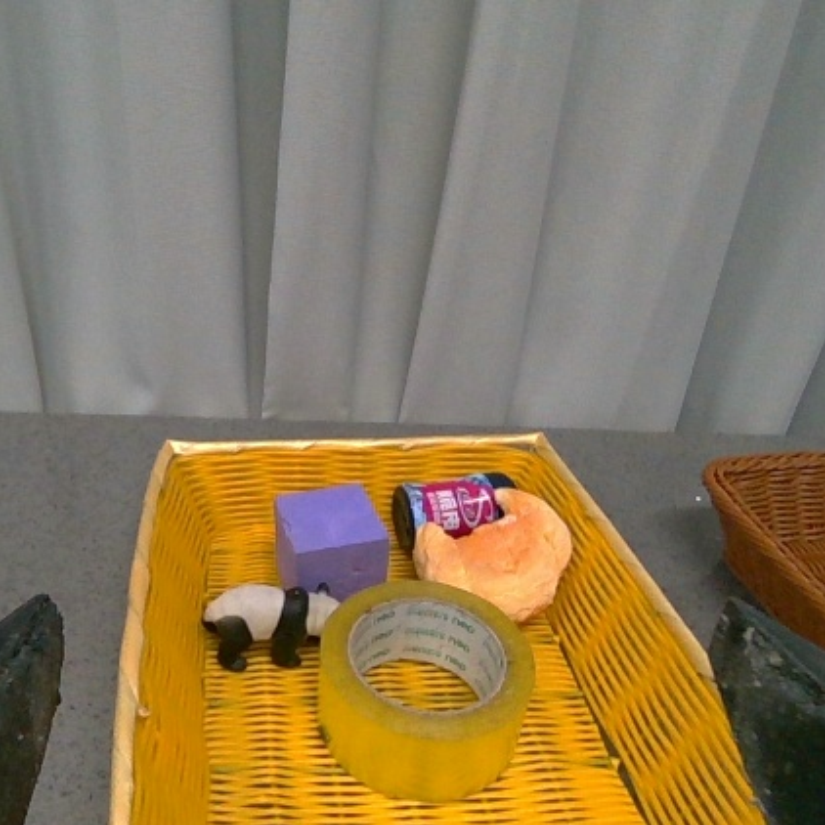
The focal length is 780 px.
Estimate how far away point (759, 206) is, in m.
0.64
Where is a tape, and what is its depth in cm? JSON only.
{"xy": [415, 753], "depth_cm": 36.3}
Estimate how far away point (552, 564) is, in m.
0.47
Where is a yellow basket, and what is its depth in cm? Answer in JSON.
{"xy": [618, 816], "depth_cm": 37.9}
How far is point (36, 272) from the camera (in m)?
0.65
